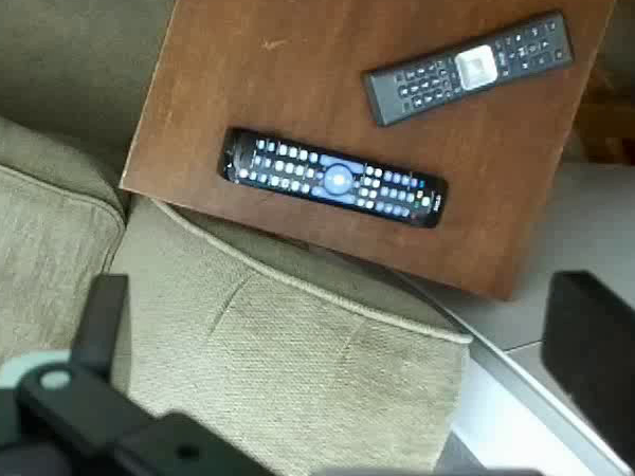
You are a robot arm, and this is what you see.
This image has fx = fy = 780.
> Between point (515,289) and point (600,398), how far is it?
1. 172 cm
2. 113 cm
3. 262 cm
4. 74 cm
4.
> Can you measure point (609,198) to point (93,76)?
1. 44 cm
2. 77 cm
2.
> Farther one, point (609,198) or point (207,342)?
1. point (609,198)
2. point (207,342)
1.
